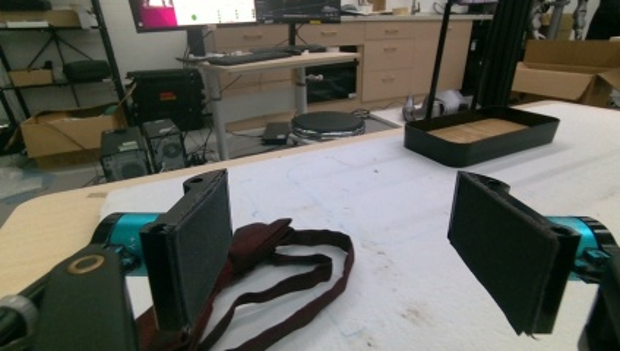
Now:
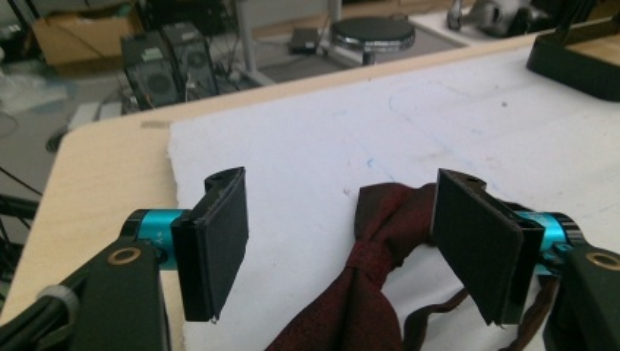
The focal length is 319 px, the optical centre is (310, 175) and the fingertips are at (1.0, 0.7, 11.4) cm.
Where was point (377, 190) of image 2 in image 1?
[244, 228]
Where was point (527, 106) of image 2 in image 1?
[392, 171]
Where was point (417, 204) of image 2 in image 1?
[263, 233]
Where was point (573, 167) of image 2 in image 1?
[405, 211]
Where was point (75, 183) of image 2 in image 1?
[17, 240]
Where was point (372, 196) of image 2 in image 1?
[239, 232]
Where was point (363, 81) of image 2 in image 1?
[274, 158]
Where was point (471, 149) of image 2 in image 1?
[335, 202]
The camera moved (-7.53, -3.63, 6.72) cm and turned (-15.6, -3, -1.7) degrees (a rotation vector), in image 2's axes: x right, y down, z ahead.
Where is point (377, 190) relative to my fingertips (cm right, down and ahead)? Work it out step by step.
Match in image 1: (244, 228)
Lens distortion: small
With the camera's turn undone = (244, 228) rotated by (15.6, 3, 1.7) degrees = (262, 139)
Disparity in x = 262 - 377 = -115 px
Pixels from centre = 262 - 310 = -48 px
Depth = (focal length * move right - pixels from centre * move ahead) / disparity = (319 * (-7.53) - (-48) * 6.72) / (-115) = (-2402.07 - (-322.56)) / (-115) = -2079.51 / (-115) = 18.1 cm
Right of the camera = (x - centre x) * depth / focal length = (377 - 310) * 18.1 / 319 = 3.8 cm
Down from the camera = (y - centre y) * depth / focal length = (190 - 175) * 18.1 / 319 = 0.9 cm
From the fingertips = (right, down, depth) - fingertips = (3.8, 0.9, 18.1) - (1.0, 0.7, 11.4) = (2.8, 0.2, 6.7) cm
Between the fingers? no
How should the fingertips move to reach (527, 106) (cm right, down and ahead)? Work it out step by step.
Match in image 1: (392, 171)
Lens distortion: small
With the camera's turn undone = (392, 171) rotated by (15.6, 3, 1.7) degrees = (415, 84)
Disparity in x = 415 - 527 = -112 px
Pixels from centre = 415 - 310 = 105 px
Depth = (focal length * move right - pixels from centre * move ahead) / disparity = (319 * (-7.53) - 105 * 6.72) / (-112) = (-2402.07 - 705.6) / (-112) = -3107.67 / (-112) = 27.7 cm
Right of the camera ≈ 19.0 cm
Down from the camera ≈ -6.1 cm
From the fingertips = (right, down, depth) - fingertips = (19.0, -6.1, 27.7) - (1.0, 0.7, 11.4) = (18.0, -6.8, 16.3) cm
Between the fingers? no
